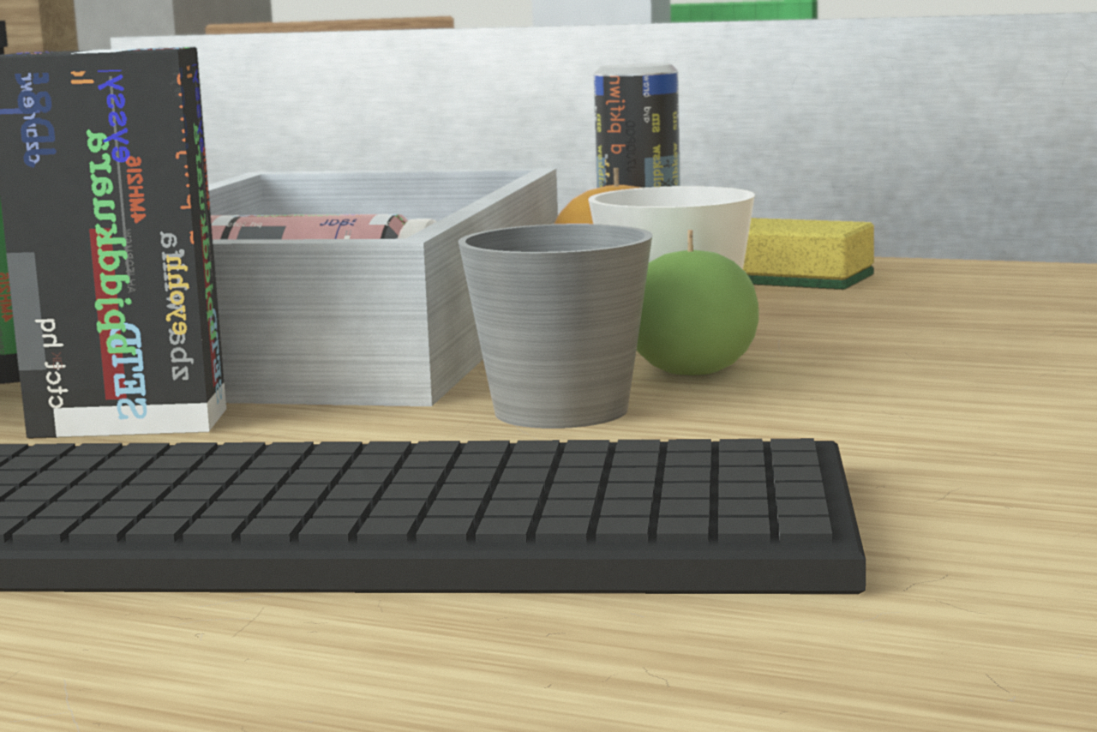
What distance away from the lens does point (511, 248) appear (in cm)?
76.2

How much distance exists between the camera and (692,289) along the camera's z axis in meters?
0.774

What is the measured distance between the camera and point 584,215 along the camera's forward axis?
0.925m

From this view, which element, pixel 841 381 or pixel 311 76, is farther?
pixel 311 76

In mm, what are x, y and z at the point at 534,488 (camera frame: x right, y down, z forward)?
(-5, 42, 575)

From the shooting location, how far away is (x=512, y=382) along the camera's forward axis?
71.7 centimetres

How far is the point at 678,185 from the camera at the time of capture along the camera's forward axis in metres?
1.059

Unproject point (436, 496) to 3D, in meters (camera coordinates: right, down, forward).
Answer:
(-0.039, 0.045, 0.580)

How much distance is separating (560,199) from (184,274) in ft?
2.621

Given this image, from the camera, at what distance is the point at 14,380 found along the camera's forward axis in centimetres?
84.1

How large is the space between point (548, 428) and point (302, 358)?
0.129 meters

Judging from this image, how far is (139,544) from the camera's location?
21.26 inches

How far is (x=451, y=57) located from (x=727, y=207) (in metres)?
0.718

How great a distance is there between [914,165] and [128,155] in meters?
0.810

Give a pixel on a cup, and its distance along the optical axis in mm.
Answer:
[558,319], 699 mm

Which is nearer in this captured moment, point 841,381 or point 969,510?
point 969,510

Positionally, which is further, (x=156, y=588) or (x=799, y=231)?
(x=799, y=231)

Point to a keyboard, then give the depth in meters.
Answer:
(430,517), 0.550 meters

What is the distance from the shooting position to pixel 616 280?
0.702 m
